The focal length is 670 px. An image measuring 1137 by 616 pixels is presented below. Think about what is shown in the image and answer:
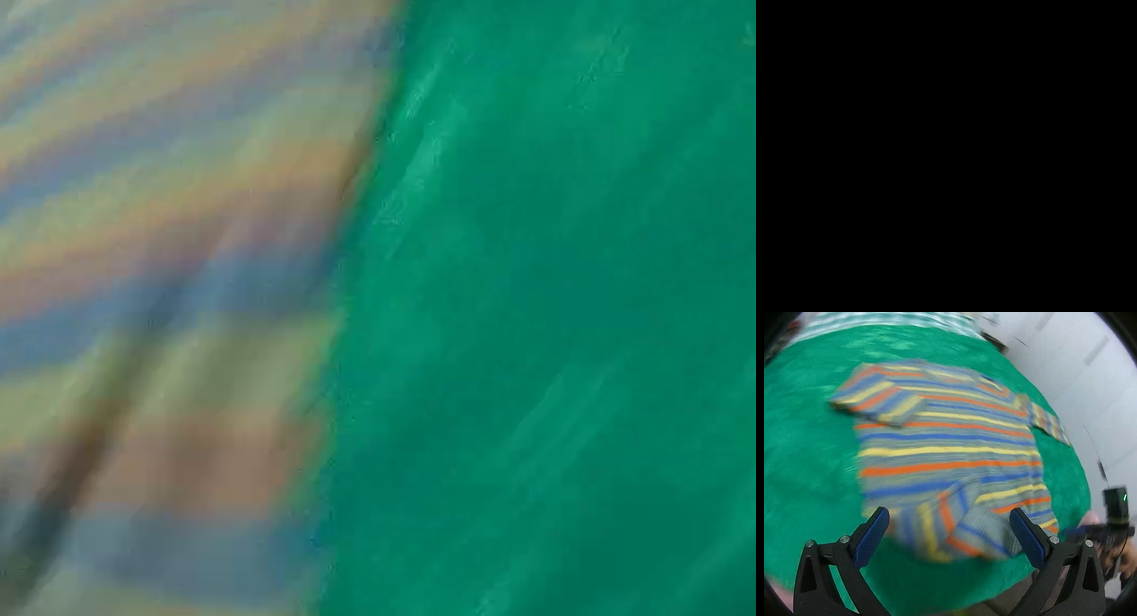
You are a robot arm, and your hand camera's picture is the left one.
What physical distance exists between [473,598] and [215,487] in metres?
0.08

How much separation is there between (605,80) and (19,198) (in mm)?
245

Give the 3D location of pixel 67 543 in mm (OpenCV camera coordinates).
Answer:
(-99, 72, 188)

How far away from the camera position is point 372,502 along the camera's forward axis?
6.32 inches

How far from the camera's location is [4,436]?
0.22 meters

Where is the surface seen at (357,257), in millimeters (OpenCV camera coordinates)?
(-6, -14, 192)

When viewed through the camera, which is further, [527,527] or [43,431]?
[43,431]

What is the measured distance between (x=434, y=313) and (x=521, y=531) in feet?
0.20

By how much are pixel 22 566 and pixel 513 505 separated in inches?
6.43

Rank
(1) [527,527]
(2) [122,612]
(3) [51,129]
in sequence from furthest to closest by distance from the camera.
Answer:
(3) [51,129] > (2) [122,612] > (1) [527,527]

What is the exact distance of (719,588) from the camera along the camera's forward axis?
12.9cm

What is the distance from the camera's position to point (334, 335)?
7.23 inches

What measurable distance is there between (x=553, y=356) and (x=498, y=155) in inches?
2.46

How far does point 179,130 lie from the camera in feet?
0.80

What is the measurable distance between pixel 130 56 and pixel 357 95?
13.0cm

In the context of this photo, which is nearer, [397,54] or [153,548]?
[153,548]

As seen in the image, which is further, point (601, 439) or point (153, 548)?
point (153, 548)

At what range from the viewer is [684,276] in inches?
6.01

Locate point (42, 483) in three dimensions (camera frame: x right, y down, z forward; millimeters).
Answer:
(-114, 55, 201)

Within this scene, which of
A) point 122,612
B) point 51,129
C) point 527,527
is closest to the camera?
point 527,527

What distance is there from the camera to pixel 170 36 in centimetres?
27.6

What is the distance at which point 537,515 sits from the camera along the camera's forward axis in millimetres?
144

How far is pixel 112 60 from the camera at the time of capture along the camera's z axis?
0.948 ft
